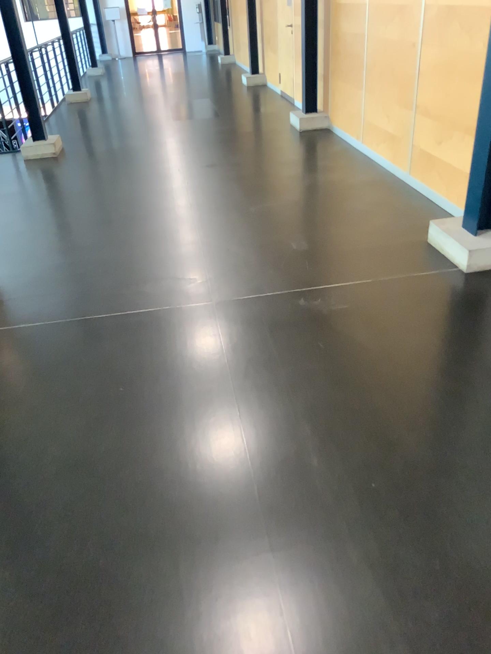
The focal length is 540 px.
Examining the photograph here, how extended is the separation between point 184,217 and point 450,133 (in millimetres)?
2046

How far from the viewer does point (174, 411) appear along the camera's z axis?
7.49 feet

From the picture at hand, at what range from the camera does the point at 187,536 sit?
174 centimetres

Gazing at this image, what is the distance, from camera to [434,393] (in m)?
2.26

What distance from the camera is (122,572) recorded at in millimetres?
1644

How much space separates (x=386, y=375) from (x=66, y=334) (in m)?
1.65

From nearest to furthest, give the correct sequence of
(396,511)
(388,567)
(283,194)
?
1. (388,567)
2. (396,511)
3. (283,194)

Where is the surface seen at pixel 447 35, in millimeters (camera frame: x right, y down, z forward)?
(1370, -1919, 3650)

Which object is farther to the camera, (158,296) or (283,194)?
(283,194)

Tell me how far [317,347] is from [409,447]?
75 cm

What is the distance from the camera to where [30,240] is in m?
4.09

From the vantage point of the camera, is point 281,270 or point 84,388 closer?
point 84,388

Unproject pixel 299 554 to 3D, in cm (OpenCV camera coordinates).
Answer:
(17, 72, 165)

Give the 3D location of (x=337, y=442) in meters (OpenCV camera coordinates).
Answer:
(0.35, 0.46, 2.06)

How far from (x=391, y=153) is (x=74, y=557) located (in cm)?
439

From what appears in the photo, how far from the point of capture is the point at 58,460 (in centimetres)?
207

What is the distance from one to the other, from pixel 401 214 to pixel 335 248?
781 mm

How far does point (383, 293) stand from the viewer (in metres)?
3.04

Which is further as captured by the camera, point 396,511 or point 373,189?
point 373,189

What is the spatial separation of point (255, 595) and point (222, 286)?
1978mm

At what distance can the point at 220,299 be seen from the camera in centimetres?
312

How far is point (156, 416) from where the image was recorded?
2.26 m

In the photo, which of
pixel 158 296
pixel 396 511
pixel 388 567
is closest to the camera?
pixel 388 567
